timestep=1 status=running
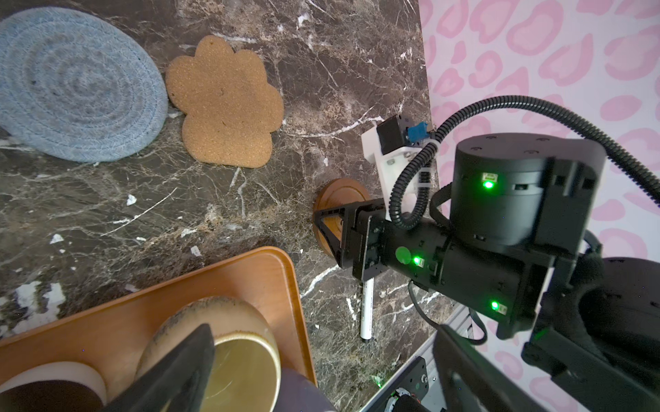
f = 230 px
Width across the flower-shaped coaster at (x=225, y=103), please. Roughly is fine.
approx. 10 cm
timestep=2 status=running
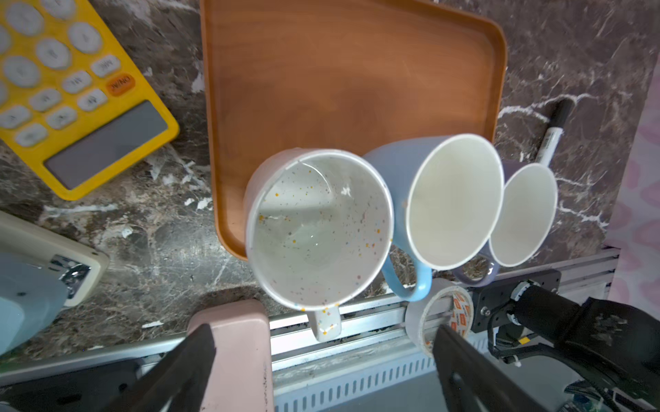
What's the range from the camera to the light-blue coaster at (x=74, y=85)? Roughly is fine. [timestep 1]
approx. 18 cm
